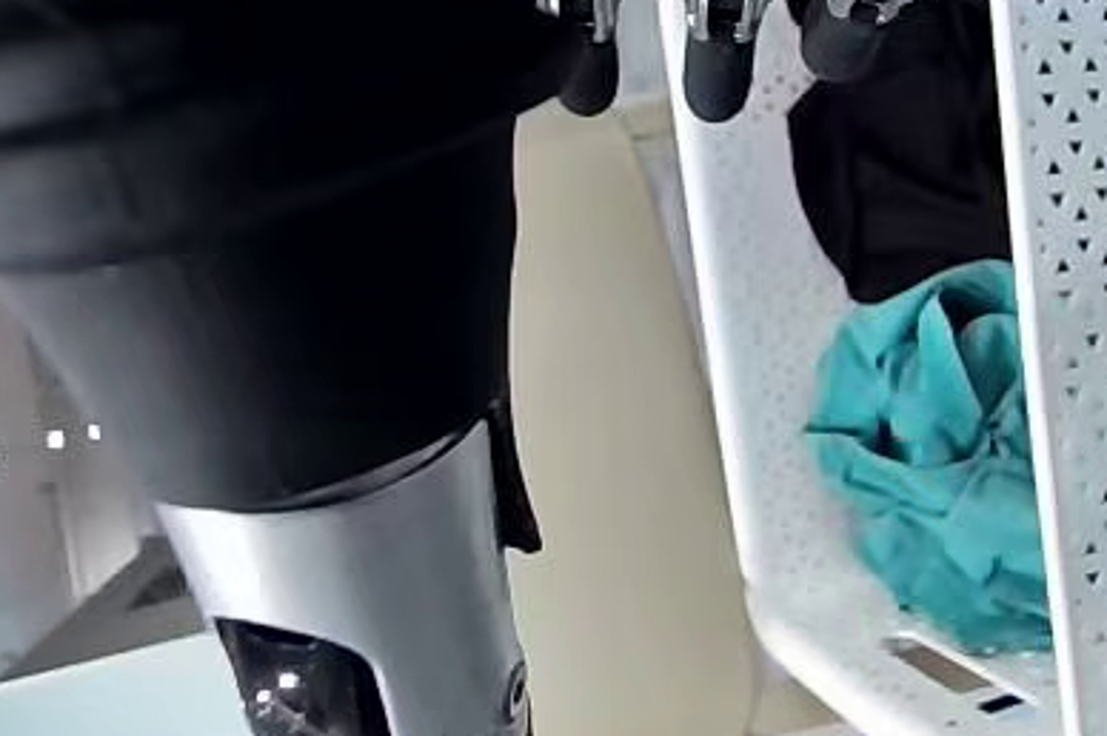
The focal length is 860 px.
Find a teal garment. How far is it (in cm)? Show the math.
Location: (920, 429)
Endpoints: (904, 295), (939, 624)
Size in the image = sqrt((939 - 904)^2 + (624 - 295)^2) = 331 px
Real size: about 15.2 cm
Distance = focal length * real size / size in the image = 860 * 15.2 / 331 = 39.5 cm
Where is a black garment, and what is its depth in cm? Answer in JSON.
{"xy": [894, 149], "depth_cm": 39.8}
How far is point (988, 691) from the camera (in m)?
0.380
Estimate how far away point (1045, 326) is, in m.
0.253
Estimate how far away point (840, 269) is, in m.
0.447
